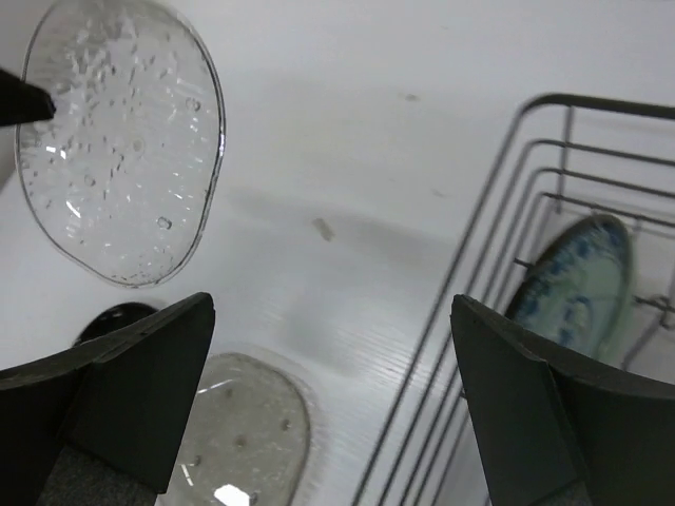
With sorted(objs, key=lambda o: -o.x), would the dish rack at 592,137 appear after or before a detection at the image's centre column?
before
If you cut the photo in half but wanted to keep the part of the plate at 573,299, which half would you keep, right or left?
right
